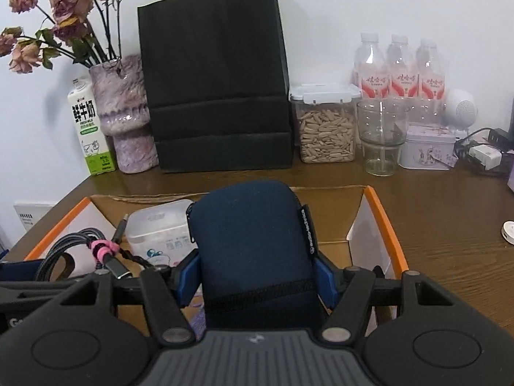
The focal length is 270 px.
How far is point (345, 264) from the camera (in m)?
0.26
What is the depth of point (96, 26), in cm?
41.4
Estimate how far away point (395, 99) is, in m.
0.43
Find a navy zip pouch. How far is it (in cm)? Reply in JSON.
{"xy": [254, 238], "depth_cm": 13.2}
